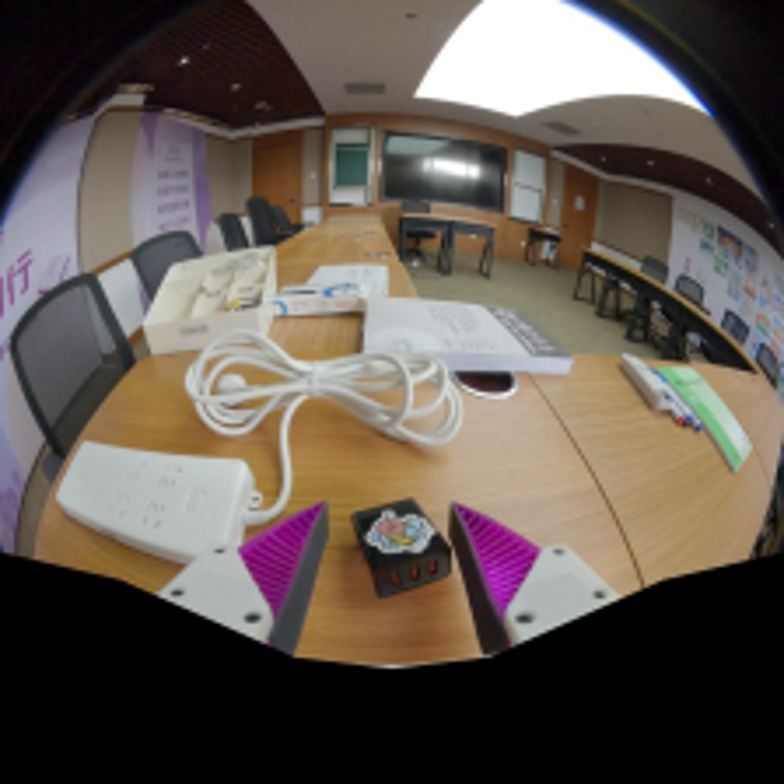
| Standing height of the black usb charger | 38 mm. |
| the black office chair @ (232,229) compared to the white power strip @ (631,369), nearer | The white power strip. |
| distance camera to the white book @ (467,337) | 389 mm. |
